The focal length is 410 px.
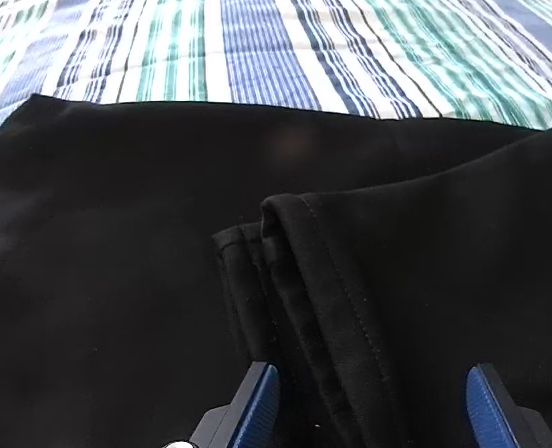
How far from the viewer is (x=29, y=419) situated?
134mm

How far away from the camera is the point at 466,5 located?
15.32 inches

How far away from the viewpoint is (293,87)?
0.264 metres

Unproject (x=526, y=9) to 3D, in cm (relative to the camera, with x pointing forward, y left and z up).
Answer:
(40.2, -29.5, 28.6)

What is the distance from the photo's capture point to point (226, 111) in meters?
0.214

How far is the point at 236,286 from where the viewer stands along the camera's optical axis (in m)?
0.158

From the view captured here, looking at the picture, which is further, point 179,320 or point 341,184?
point 341,184

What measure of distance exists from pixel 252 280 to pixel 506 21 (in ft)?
1.382

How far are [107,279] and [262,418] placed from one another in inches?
4.06

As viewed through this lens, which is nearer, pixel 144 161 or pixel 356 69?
pixel 144 161

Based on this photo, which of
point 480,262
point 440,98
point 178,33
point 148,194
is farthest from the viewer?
point 178,33

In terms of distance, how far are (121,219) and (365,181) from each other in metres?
0.118

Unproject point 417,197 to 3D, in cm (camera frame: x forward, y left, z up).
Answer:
(17.2, -6.1, 1.2)

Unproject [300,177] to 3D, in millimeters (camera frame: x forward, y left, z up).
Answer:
(198, -11, 22)

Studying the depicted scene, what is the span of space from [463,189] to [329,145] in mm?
73

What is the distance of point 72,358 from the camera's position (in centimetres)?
15.0

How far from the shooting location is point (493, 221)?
162mm

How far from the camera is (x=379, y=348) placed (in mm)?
123

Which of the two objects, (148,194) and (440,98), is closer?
(148,194)

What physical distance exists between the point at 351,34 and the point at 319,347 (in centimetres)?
27.9

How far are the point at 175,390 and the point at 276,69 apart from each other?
222 millimetres

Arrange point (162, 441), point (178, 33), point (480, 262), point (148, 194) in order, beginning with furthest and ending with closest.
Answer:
point (178, 33), point (148, 194), point (480, 262), point (162, 441)

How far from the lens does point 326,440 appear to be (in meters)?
0.120
